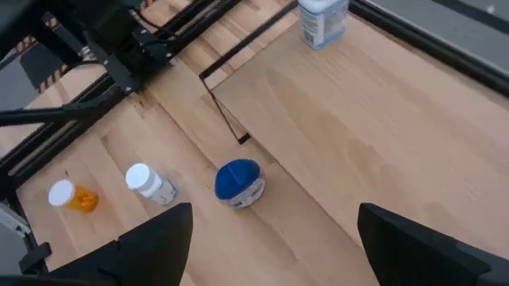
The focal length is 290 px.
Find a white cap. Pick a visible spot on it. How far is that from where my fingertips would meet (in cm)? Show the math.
Where the fingertips would meet: at (278, 213), depth ≈ 10.9 cm
White cap: at (61, 192), depth ≈ 47.5 cm
Forward = object depth − fingertip depth = 47.5 − 10.9 = 36.6 cm
Right of the fingertips ≈ -31.9 cm
Down from the fingertips ≈ 2.9 cm
Straight-line distance = √(forward² + right² + down²) = √(36.6² + (-31.9)² + 2.9²) = 48.6 cm
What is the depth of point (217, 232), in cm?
45.7
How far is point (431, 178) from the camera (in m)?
0.273
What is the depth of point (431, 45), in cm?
46.2
